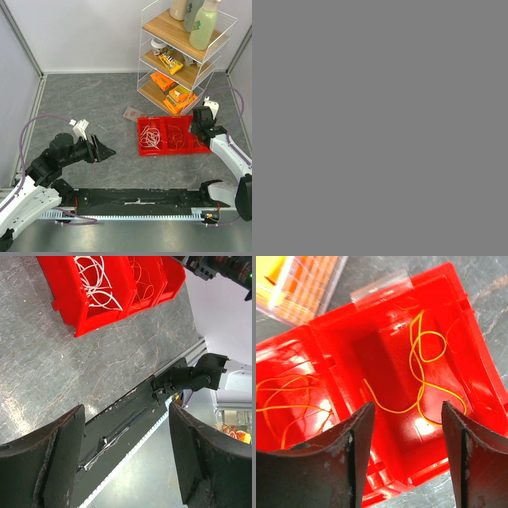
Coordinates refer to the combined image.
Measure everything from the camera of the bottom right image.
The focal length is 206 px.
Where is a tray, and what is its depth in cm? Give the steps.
Location: (482, 369)
Edges: (330, 312), (407, 490)
Size in the image = √((407 - 330)² + (490 - 312)²) = 194 px
Actual size ≈ 16.8 cm
Depth = focal length × actual size / size in the image = 206 × 16.8 / 194 = 17.8 cm
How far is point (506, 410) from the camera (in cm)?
16.6
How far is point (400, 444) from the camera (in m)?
0.235
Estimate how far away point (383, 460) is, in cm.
16.0
